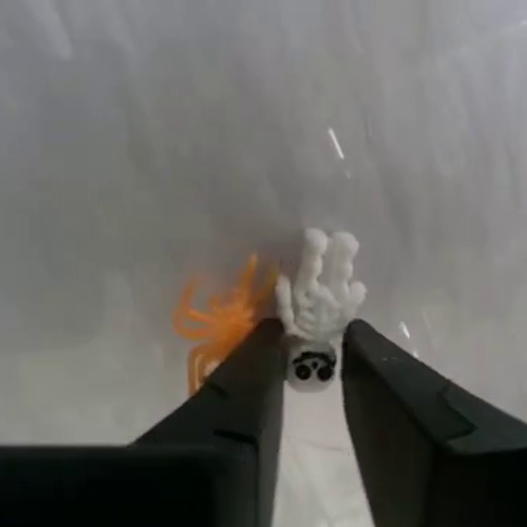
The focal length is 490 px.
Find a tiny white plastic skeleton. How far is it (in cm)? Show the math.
Position in the image: (319, 304)
Edges: (295, 335), (350, 236)
Size in pixels = √((350 − 295)² + (335 − 236)²) = 113 px
Physical size ≈ 2.4 cm
Distance from the camera = focal length × physical size ÷ size in pixels = 490 × 2.4 ÷ 113 = 10.4 cm
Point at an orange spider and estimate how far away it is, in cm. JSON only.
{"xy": [230, 317], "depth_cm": 10.8}
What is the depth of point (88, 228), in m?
0.098
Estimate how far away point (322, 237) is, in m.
0.103
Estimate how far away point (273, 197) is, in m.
0.101
